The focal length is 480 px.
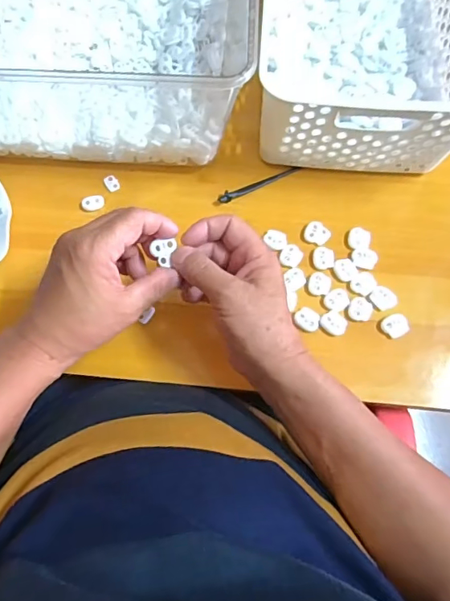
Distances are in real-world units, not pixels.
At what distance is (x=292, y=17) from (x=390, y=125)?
0.576ft

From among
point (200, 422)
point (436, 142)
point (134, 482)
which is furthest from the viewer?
point (436, 142)

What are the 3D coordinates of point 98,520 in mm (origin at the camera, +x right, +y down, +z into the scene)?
(-75, 129, 276)

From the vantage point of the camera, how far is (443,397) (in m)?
0.445

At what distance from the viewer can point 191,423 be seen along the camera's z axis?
0.341m

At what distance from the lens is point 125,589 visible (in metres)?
0.234

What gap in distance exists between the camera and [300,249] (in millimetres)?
479

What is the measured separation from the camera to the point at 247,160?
514 mm

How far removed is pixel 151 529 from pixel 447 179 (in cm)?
44.2

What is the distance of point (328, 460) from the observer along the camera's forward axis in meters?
0.368

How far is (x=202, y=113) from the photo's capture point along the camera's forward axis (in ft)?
1.560

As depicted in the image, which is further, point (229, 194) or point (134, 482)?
point (229, 194)

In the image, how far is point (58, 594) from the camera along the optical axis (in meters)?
0.227

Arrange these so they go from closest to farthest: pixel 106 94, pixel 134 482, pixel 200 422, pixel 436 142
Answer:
1. pixel 134 482
2. pixel 200 422
3. pixel 436 142
4. pixel 106 94

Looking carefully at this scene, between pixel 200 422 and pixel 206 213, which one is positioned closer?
pixel 200 422

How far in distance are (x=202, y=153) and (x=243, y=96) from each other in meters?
0.122

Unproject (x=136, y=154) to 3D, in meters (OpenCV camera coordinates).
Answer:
(-0.090, -0.146, 0.473)

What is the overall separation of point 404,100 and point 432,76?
47mm

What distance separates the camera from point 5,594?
22.3cm

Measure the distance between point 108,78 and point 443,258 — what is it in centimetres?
39.6

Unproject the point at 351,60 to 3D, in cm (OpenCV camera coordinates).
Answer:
(12.6, -24.8, 52.3)

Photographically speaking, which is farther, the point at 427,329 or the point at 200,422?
the point at 427,329

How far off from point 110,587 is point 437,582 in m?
0.225
